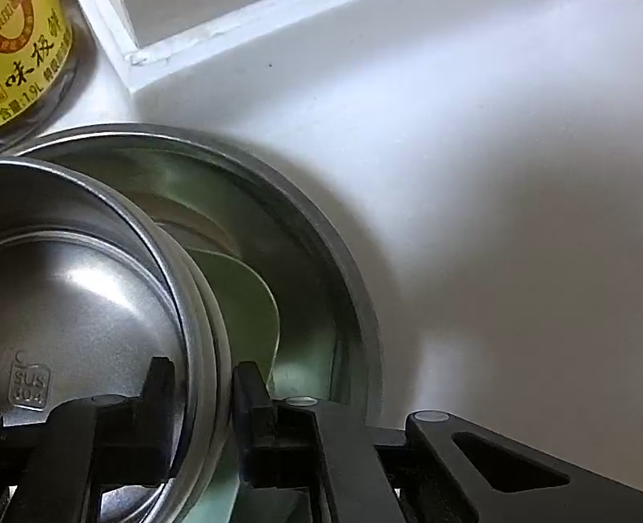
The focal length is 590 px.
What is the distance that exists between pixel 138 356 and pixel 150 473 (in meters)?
0.06

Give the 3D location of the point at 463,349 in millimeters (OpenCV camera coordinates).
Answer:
(59, 36, 238)

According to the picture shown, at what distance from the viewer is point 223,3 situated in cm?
23.0

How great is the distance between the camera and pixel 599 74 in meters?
0.31

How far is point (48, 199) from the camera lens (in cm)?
13.9

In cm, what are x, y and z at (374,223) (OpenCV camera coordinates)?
(2.3, -1.7, 26.3)

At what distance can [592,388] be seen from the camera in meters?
0.23

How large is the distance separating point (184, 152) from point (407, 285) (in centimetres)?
10.7

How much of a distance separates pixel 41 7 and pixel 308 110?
0.14m

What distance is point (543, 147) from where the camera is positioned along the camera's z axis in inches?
11.16

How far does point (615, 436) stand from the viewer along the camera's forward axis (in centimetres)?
22.2

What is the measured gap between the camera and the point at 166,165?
23.3 cm

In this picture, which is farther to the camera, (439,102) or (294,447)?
(439,102)

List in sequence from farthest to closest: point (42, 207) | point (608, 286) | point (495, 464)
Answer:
point (608, 286), point (42, 207), point (495, 464)

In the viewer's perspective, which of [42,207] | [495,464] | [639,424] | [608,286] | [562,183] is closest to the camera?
[495,464]

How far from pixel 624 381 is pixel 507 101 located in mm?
151

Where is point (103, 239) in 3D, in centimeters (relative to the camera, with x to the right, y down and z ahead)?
(-5.8, -0.6, 15.1)

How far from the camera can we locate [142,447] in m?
0.09

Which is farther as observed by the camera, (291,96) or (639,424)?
(291,96)

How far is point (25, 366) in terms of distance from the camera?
149 millimetres

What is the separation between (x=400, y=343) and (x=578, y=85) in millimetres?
183
